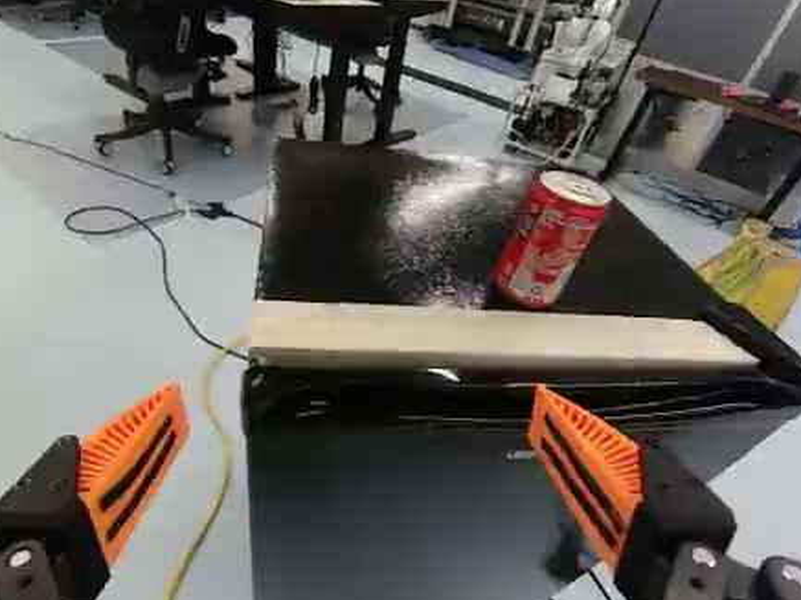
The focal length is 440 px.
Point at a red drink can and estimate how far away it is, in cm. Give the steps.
Location: (552, 239)
Edges: (517, 220), (580, 257)
Apparent size = √((580 − 517)² + (257 − 220)²) = 73 px
Real size ≈ 5.7 cm
Depth = focal length × real size ÷ apparent size = 440 × 5.7 ÷ 73 = 34.4 cm
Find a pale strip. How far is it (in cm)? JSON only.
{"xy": [487, 336], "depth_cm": 35.3}
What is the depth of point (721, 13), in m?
2.542
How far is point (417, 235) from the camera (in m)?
0.462
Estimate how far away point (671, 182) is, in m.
2.993
